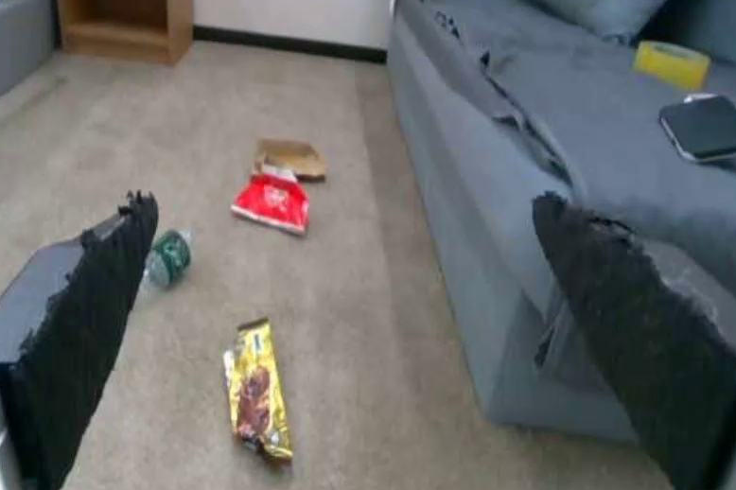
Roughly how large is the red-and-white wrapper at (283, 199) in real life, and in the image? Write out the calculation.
Real size: about 14.7 cm
Opposite edges: (245, 187), (308, 207)
Size in the image = sqrt((308 - 245)^2 + (207 - 187)^2) = 66 px
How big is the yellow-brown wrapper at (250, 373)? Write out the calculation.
Real size: about 18.0 cm
Opposite edges: (242, 325), (264, 454)
Size in the image = sqrt((264 - 242)^2 + (454 - 325)^2) = 131 px
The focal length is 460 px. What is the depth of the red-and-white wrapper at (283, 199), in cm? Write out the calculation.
Distance = focal length * real size / size in the image = 460 * 14.7 / 66 = 102.5 cm
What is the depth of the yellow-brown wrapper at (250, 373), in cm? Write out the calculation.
Distance = focal length * real size / size in the image = 460 * 18.0 / 131 = 63.2 cm
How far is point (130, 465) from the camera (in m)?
0.568
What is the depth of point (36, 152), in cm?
110.9
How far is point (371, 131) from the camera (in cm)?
142.7
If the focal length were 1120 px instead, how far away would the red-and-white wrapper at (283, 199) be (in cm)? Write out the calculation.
Distance = focal length * real size / size in the image = 1120 * 14.7 / 66 = 249.5 cm
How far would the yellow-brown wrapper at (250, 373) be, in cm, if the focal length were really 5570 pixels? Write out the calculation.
Distance = focal length * real size / size in the image = 5570 * 18.0 / 131 = 765.3 cm
